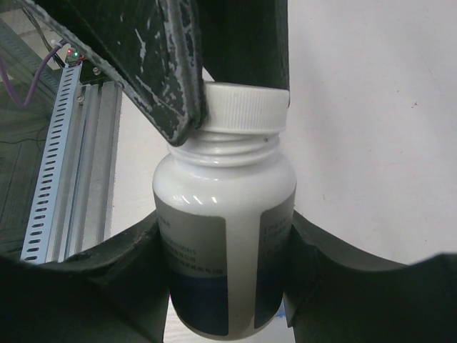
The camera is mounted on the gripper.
[request] how wide would u say the small white cap near (240,108) is
[reply] 1.2 centimetres
[request] Let me know the depth of the small white cap near (240,108).
[reply] 7.4 centimetres
